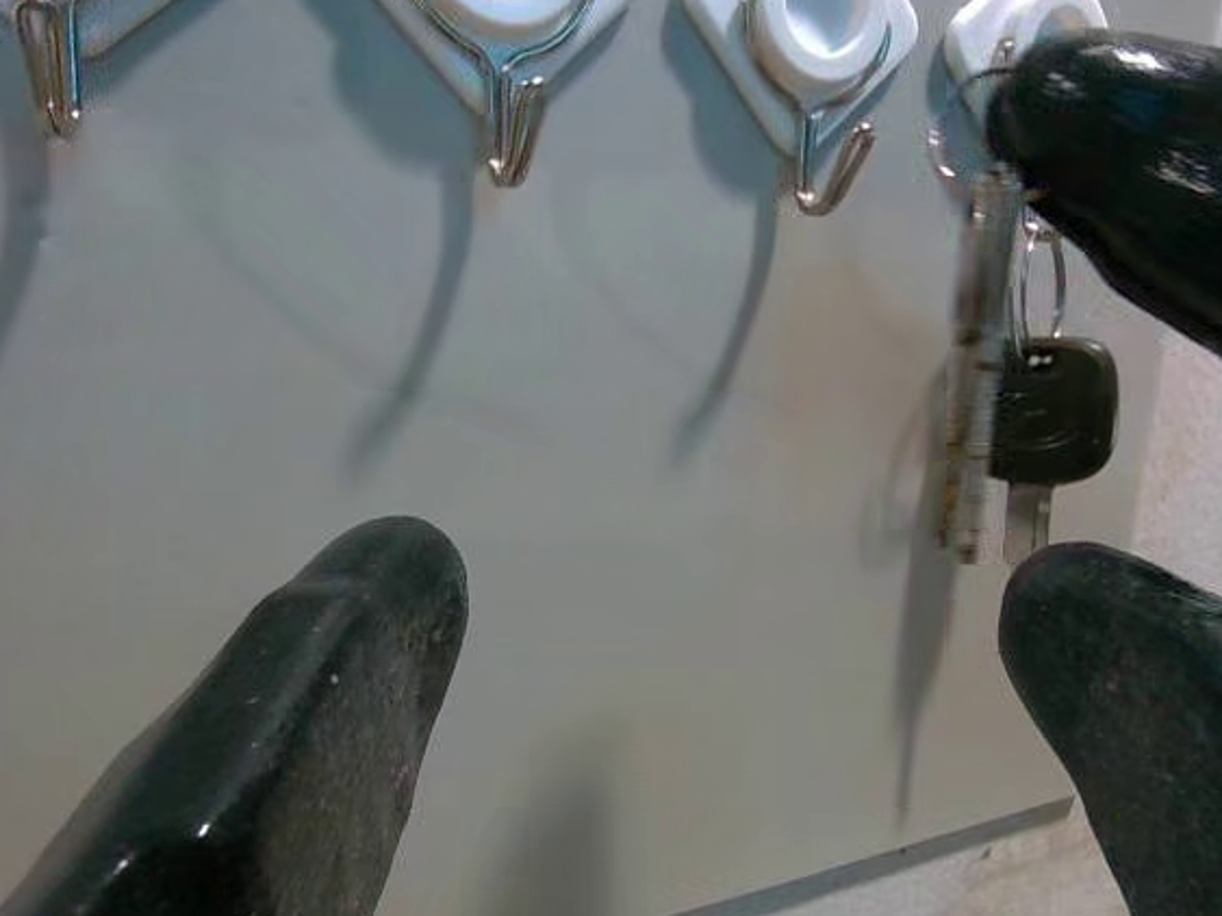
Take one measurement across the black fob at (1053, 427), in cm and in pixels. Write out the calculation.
Physical size: about 3.5 cm
Edges: (1047, 486), (1063, 337)
Size in the image = sqrt((1063 - 1047)^2 + (486 - 337)^2) = 150 px
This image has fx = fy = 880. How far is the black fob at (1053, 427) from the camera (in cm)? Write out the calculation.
Distance = focal length * physical size / size in the image = 880 * 3.5 / 150 = 20.5 cm
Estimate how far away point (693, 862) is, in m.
0.20
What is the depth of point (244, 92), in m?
0.13
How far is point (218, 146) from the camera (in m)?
0.13
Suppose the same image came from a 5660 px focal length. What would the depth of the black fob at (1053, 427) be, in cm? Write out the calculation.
Distance = focal length * physical size / size in the image = 5660 * 3.5 / 150 = 132.1 cm
